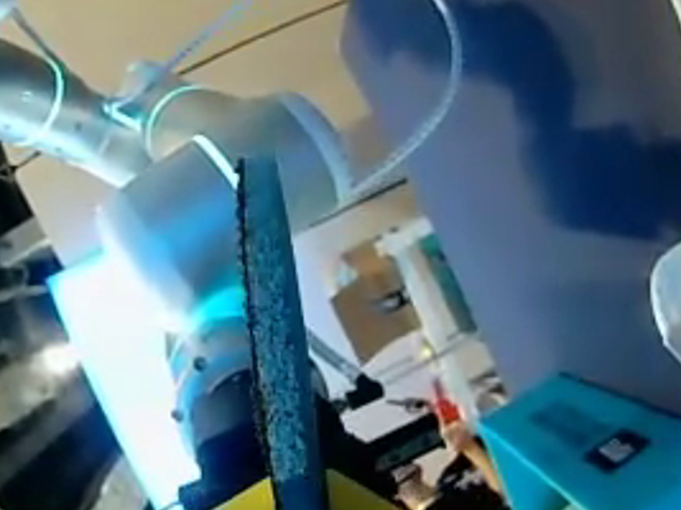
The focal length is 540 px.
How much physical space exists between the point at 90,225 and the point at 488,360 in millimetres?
1658

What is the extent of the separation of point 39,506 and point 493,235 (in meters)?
6.089

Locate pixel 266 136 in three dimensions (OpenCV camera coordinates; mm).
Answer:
(-48, -78, 348)

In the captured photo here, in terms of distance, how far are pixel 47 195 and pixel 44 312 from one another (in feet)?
16.871

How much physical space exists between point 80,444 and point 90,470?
361 millimetres

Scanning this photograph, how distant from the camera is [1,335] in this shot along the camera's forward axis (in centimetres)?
535.4

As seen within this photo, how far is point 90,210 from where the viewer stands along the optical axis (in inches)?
78.36

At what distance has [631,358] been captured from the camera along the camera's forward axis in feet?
1.638

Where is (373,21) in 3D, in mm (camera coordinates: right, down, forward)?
(53, -350, 755)

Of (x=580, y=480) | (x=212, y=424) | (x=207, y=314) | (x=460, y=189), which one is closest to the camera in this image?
(x=212, y=424)

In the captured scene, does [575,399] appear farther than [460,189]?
No

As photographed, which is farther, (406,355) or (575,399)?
(406,355)

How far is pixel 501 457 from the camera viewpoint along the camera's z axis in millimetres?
706

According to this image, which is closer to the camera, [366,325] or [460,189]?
[460,189]

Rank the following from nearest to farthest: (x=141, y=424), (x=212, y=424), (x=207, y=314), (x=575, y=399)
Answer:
(x=212, y=424) → (x=207, y=314) → (x=575, y=399) → (x=141, y=424)

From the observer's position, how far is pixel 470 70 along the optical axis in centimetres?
56.7

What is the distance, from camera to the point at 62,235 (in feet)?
6.495

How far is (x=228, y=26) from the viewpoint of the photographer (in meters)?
2.042

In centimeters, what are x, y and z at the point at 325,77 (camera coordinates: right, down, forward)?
(-5.7, -72.1, 211.2)

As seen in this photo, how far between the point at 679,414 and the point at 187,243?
0.472 meters

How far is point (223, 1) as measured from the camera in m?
2.062

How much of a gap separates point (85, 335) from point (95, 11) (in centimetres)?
136.0

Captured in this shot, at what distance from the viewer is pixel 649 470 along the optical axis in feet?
1.295
